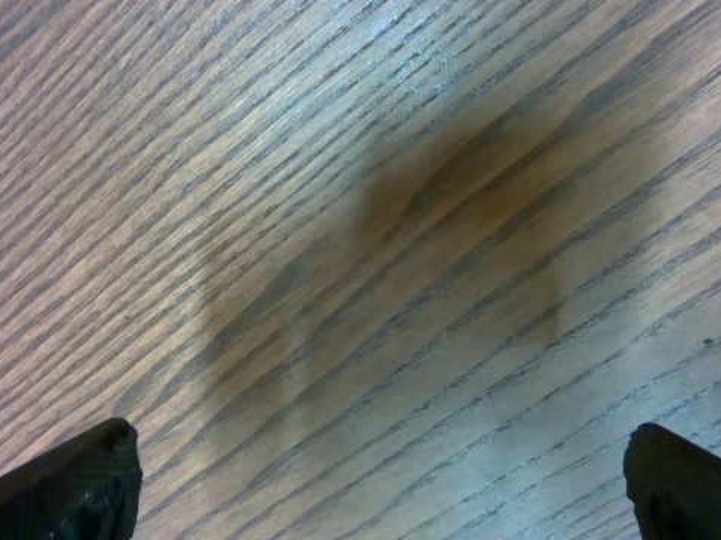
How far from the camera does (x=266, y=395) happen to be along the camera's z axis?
0.444 feet

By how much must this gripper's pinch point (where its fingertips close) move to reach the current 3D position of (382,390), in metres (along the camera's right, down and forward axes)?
(0.000, -0.003, 0.034)

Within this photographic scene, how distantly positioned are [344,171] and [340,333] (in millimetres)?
41

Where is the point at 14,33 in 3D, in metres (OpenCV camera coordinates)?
(-0.083, -0.057, 0.122)

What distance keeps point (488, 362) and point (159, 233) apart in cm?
9.0

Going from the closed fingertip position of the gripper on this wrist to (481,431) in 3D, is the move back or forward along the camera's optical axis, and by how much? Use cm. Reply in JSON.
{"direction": "forward", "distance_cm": 3.2}

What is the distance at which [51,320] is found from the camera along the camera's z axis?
5.57 inches

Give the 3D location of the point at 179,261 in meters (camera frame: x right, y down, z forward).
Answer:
(-0.046, -0.002, 0.129)

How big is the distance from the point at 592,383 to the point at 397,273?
0.06 meters

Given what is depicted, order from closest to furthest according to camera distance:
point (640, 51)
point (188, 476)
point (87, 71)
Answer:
point (640, 51) → point (87, 71) → point (188, 476)

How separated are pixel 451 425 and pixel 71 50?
0.13 meters

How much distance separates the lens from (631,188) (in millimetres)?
104

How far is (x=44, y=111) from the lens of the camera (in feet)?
0.41

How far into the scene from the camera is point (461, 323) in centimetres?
12.0

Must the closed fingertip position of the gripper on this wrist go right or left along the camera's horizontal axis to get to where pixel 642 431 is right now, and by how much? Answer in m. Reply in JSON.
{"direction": "right", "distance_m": 0.046}

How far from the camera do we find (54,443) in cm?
15.4

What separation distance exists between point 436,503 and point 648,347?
0.07 metres

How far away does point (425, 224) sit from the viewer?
0.377 feet

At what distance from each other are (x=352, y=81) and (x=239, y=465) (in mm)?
110

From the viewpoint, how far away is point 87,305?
13.8 cm

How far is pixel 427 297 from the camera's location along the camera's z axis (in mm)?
120

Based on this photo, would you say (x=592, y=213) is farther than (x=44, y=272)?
No

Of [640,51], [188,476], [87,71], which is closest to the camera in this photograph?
[640,51]

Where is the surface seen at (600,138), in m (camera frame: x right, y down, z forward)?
(0.053, -0.029, 0.103)

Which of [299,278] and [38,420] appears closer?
[299,278]

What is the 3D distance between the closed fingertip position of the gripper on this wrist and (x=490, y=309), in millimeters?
42
